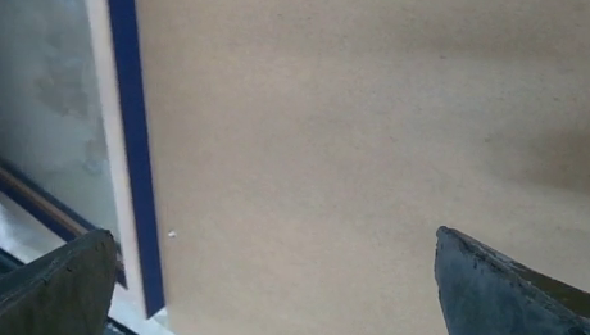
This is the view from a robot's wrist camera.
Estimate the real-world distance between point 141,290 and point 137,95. 12.6 centimetres.
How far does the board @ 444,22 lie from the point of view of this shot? 16.0 centimetres.
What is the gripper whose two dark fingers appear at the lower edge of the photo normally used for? It is normally used for grasping and holding objects.
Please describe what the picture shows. The picture shows a close view of a plain brown surface beside a dark blue and pale strip, with a greyish panel on the left and two dark gripper fingers at the lower corners.
